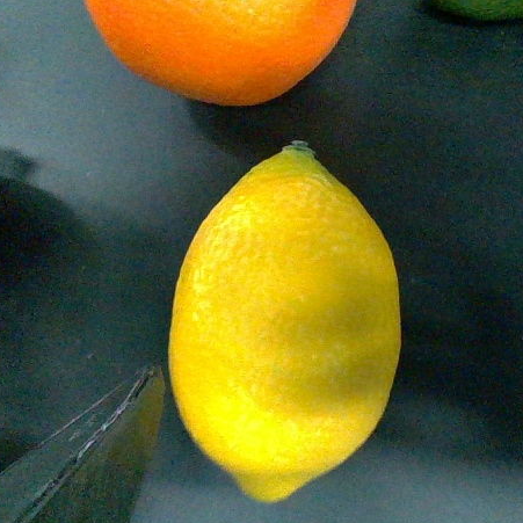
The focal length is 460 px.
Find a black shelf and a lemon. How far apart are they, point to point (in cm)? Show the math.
Black shelf: pixel (506, 229), depth ≈ 17.7 cm
Lemon: pixel (287, 322), depth ≈ 10.4 cm
Gap in the image plane ≈ 8.4 cm
Depth gap = 17.7 − 10.4 = 7.3 cm
Straight-line distance = √(gap in the image plane² + depth gap²) = √(8.4² + 7.3²) = 11.1 cm
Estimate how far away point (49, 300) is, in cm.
17.4
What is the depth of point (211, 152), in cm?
19.0
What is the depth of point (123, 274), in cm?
17.6
